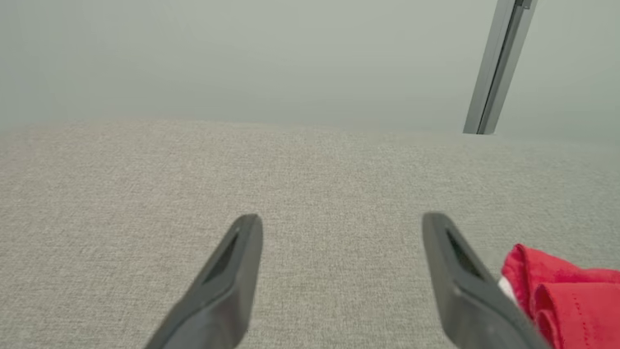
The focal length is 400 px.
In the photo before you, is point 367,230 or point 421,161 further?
point 421,161

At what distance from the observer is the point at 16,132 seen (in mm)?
443

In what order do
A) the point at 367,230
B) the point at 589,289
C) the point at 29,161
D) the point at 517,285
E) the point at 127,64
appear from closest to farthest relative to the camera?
the point at 589,289 → the point at 517,285 → the point at 367,230 → the point at 29,161 → the point at 127,64

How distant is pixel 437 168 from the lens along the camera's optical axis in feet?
1.184

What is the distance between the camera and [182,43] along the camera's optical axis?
2.309ft

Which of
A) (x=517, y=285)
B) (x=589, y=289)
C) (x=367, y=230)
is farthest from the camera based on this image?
(x=367, y=230)

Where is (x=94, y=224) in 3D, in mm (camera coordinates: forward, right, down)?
(284, -145, 34)

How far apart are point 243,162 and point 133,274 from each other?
0.148m

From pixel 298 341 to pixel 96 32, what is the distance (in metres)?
0.683

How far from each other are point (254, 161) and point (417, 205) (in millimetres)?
149

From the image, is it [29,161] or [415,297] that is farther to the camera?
[29,161]

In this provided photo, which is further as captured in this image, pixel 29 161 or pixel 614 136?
pixel 614 136

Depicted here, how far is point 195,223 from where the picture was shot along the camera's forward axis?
0.926 ft

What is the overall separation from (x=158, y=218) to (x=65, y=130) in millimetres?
226

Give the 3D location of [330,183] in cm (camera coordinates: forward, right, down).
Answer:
(33.2, 1.7, 0.7)

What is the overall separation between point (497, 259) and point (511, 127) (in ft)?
1.936

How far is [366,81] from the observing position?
720 mm

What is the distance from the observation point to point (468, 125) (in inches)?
29.77

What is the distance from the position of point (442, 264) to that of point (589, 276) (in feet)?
0.586

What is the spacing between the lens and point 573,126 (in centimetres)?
74.5

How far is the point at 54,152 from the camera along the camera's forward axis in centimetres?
38.7

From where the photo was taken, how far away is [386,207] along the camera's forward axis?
301 mm

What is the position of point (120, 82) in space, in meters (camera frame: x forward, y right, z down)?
(0.743, -0.327, -0.159)
